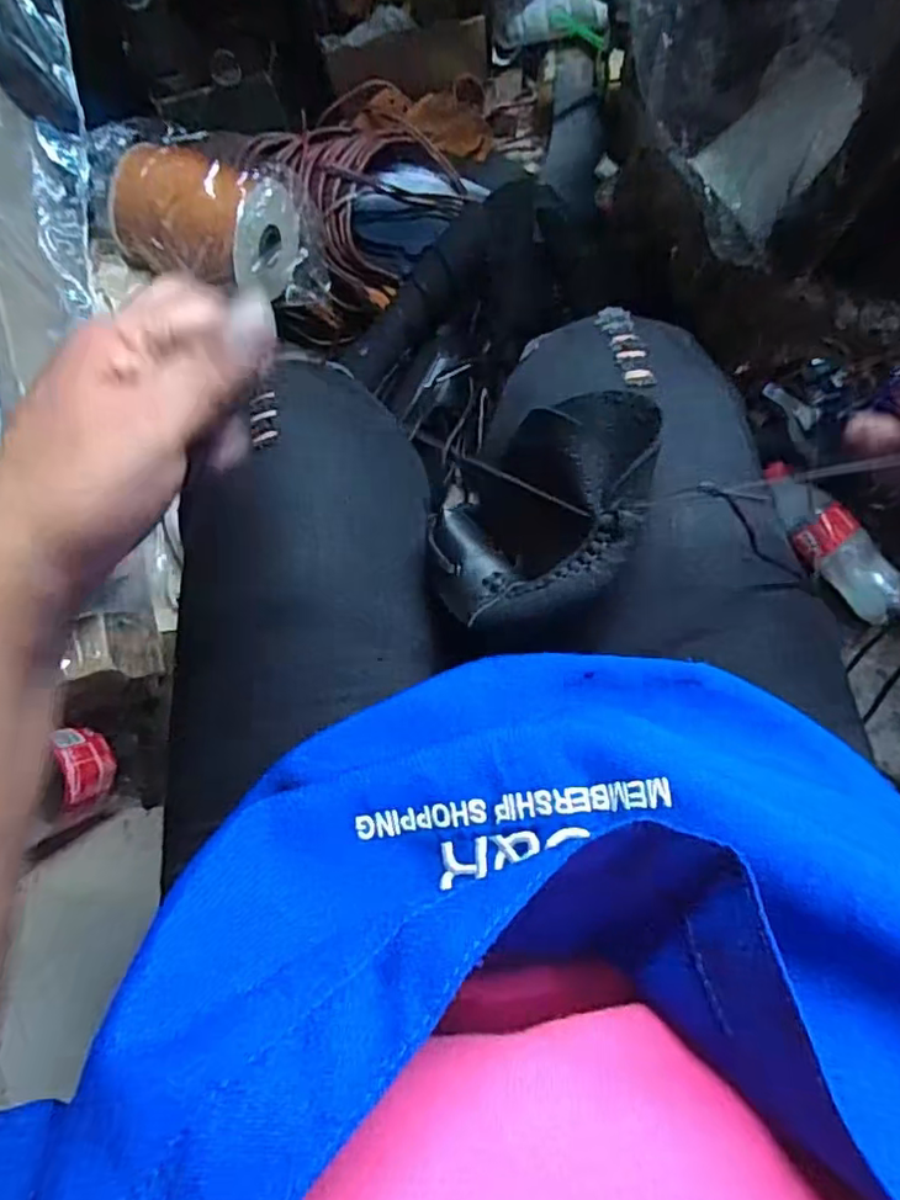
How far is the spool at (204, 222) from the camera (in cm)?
67.2
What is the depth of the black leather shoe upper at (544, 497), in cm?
31.6
